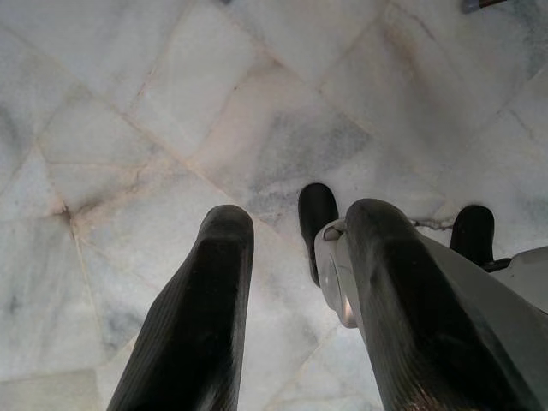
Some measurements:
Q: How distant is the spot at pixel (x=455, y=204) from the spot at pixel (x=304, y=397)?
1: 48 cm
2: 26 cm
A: 1: 48 cm
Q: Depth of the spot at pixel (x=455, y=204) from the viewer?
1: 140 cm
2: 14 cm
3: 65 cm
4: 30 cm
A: 3: 65 cm
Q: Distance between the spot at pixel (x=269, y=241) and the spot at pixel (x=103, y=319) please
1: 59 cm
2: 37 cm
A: 2: 37 cm
